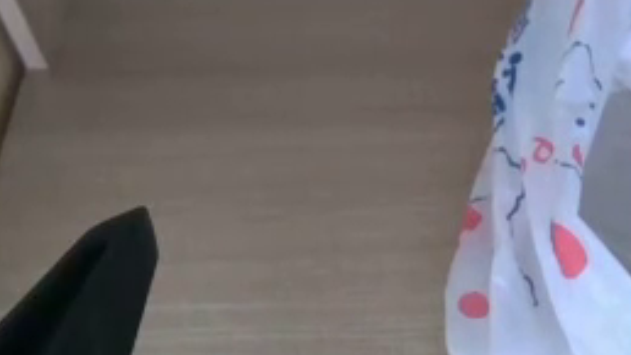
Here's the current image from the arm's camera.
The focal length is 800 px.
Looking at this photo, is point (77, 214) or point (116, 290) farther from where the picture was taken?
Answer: Point (77, 214).
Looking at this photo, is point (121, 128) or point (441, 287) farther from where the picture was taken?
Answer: Point (121, 128).
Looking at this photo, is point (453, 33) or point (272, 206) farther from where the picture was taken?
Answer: Point (453, 33).
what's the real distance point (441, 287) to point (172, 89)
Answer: 0.22 m.
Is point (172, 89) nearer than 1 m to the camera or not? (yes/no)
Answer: Yes.
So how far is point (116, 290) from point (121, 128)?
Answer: 0.43 m.
